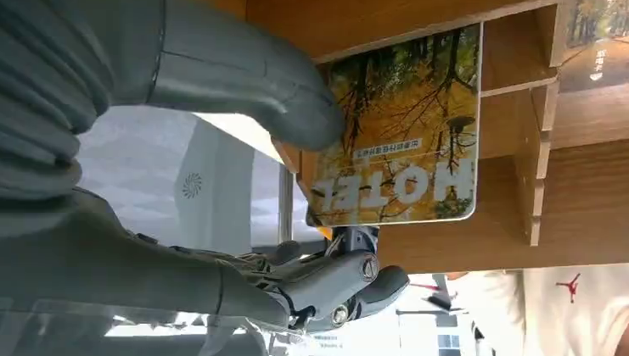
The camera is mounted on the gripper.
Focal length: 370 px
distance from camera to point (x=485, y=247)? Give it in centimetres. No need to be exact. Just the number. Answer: 21
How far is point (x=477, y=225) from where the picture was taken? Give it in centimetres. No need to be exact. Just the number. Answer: 22
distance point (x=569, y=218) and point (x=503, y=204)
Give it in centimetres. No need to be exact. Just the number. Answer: 3
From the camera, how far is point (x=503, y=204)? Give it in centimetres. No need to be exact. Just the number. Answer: 22
